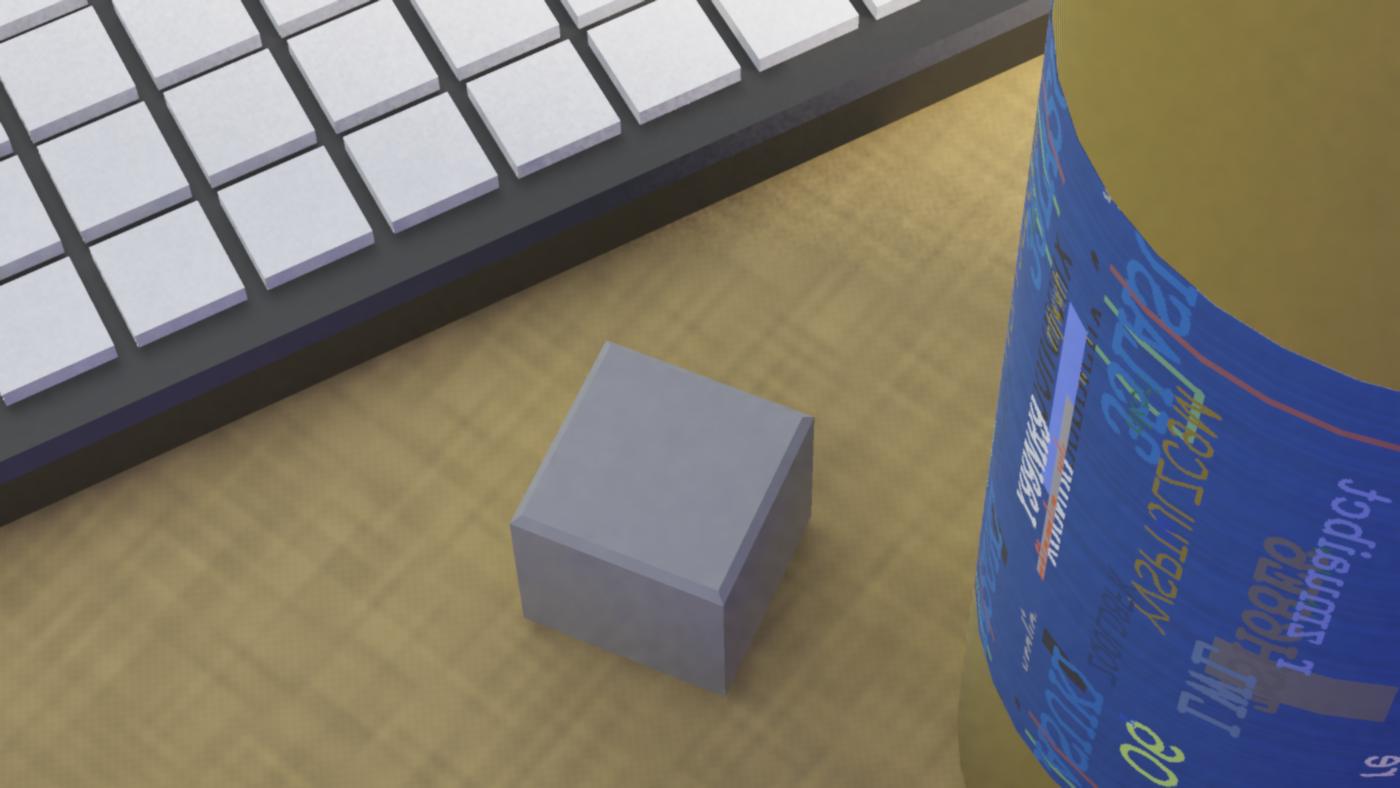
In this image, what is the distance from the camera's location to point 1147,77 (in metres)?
0.241

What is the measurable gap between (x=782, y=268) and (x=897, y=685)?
6.6 cm

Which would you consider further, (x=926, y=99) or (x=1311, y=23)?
(x=926, y=99)

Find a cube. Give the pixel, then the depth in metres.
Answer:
(664, 517), 0.381 metres

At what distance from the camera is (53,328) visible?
1.347ft

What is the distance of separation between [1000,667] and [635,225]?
10.6cm

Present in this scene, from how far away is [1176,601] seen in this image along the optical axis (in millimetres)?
296

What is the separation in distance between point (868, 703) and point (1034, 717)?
0.057 m

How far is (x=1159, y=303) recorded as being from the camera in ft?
0.854

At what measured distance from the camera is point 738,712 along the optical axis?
39.9 cm

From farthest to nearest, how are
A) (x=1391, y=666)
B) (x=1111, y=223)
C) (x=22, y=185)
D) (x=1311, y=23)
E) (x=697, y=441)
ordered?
(x=22, y=185) > (x=697, y=441) > (x=1391, y=666) > (x=1111, y=223) > (x=1311, y=23)

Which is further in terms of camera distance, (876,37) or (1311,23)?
(876,37)

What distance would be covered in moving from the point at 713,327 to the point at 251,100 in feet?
0.236

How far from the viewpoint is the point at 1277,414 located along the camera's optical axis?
259 millimetres

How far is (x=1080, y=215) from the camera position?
268 mm

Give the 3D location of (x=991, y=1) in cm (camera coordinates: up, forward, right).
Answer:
(5.6, 43.9, 4.2)

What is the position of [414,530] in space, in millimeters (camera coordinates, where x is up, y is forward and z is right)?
(-18, 413, -38)

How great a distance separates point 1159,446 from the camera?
277mm
